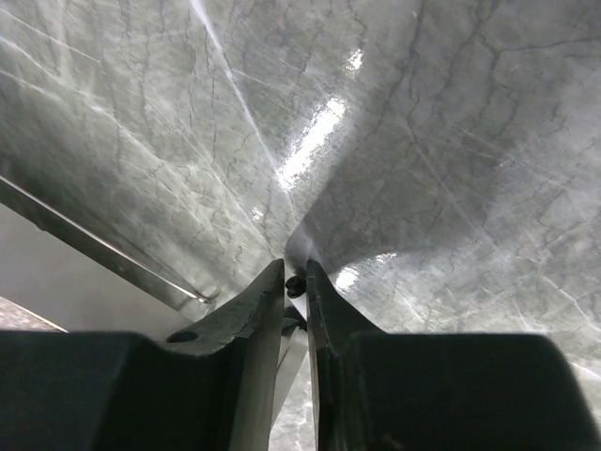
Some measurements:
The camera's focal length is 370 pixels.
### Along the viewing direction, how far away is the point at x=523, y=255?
~11.1 cm.

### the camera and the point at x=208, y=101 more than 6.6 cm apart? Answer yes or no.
Yes.

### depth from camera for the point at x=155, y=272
~20.1 cm.

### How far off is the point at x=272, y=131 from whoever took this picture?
~11.7 cm.

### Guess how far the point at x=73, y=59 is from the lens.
~12.9 cm.

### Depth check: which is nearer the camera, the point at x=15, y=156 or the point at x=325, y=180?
The point at x=325, y=180.

